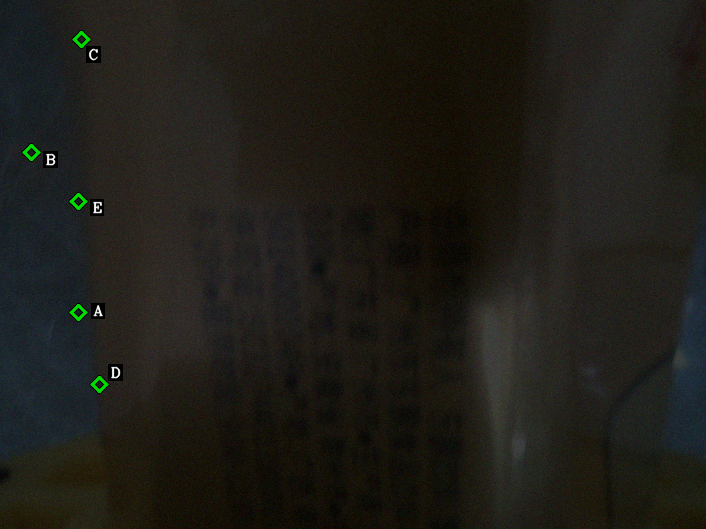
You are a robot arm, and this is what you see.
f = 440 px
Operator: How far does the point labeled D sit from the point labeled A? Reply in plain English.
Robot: They're about 1.9 centimetres apart.
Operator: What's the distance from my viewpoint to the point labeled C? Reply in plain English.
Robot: Estimated at 8.3 centimetres.
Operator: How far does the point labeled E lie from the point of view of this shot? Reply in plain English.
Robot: Depth: 9.6 centimetres.
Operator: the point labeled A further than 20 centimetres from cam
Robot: nope
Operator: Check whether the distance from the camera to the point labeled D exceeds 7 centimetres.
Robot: yep
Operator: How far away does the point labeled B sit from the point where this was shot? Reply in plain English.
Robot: Depth: 9.4 centimetres.
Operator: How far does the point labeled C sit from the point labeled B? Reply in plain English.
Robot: About 2.8 centimetres, straight-line.
